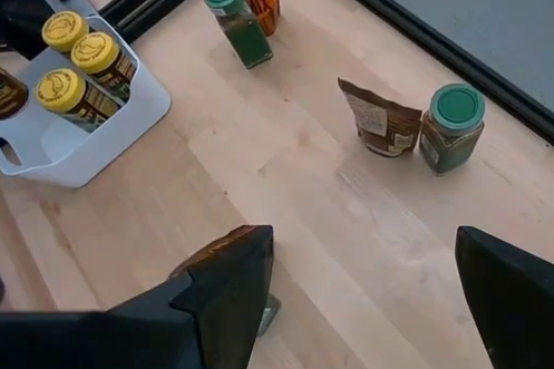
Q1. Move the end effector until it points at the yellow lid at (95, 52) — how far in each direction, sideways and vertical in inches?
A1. Left: 10.5 in, then up: 1.7 in.

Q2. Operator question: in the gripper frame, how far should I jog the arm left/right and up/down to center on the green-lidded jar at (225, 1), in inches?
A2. Left: 4.9 in, then up: 3.8 in.

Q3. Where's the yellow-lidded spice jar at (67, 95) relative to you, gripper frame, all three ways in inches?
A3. Left: 11.3 in, then up: 0.1 in, then forward: 11.2 in.

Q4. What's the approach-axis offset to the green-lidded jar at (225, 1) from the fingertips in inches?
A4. 13.3 in.

